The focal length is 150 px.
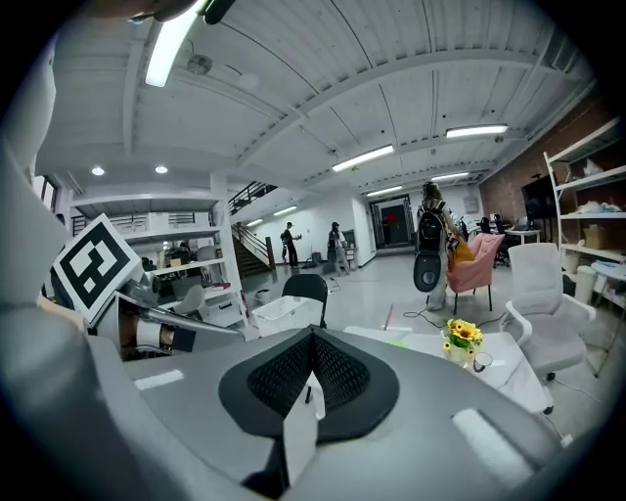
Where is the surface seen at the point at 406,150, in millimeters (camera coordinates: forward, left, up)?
(2434, -1974, 2231)

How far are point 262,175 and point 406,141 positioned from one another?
3.19 m

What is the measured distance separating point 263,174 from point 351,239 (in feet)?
10.27

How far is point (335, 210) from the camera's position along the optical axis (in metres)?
4.80

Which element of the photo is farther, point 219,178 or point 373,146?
point 373,146

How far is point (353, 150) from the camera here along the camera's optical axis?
2686mm

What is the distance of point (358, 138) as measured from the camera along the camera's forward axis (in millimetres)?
2298

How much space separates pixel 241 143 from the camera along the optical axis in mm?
2003

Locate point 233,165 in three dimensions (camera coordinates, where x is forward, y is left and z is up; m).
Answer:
(2.376, 1.527, 1.716)

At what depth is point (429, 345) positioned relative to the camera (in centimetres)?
56.1

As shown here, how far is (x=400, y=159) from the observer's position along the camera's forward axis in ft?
10.30

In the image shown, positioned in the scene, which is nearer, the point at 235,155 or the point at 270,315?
the point at 270,315

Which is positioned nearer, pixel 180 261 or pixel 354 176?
pixel 180 261

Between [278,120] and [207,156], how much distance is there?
1382mm

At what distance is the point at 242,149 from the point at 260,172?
76.2cm

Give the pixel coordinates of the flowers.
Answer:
(460,338)

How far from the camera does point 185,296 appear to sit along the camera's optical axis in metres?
1.35

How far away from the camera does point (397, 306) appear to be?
182.6cm
